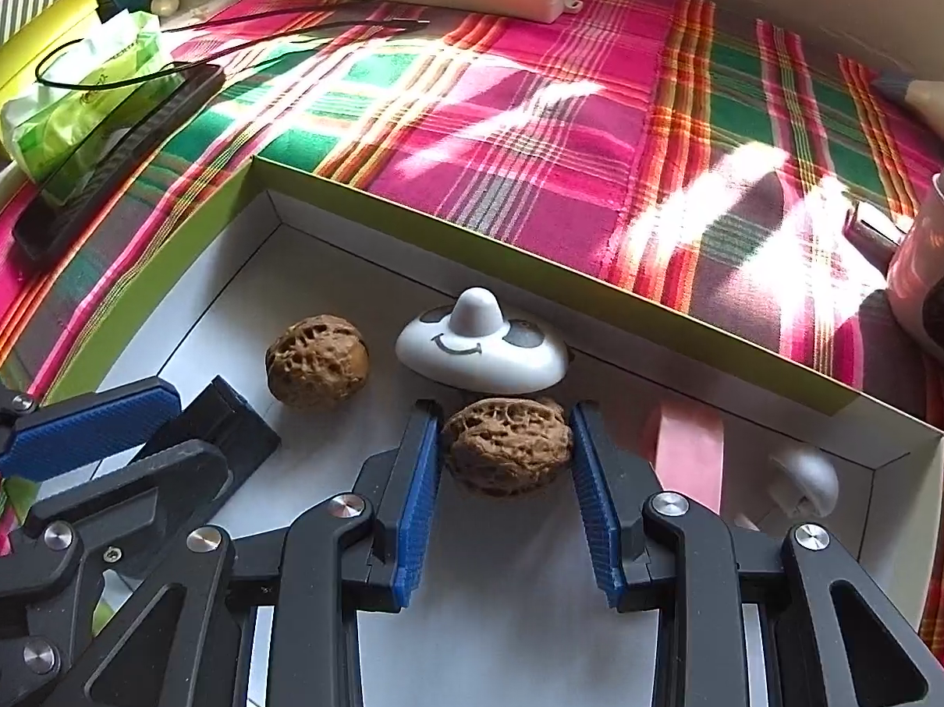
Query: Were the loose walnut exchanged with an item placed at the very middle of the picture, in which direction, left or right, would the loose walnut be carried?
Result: Right
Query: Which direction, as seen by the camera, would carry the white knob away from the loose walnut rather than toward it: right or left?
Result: Right
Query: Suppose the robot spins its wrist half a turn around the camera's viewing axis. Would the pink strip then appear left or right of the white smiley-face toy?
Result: Left
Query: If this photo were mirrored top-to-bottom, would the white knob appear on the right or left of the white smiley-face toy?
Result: Right
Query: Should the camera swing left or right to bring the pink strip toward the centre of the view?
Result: Right
